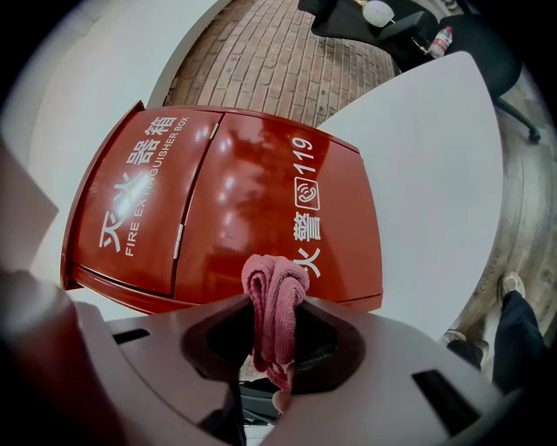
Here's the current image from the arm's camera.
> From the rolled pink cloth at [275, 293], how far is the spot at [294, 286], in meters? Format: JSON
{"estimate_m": 0.014}
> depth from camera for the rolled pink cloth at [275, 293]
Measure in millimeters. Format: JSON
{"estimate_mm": 83}
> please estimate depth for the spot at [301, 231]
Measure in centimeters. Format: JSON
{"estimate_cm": 15.7}
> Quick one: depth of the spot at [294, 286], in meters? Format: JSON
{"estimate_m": 0.086}
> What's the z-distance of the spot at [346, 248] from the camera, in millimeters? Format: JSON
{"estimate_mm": 168}
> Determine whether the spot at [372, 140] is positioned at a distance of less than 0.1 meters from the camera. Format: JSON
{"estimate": false}
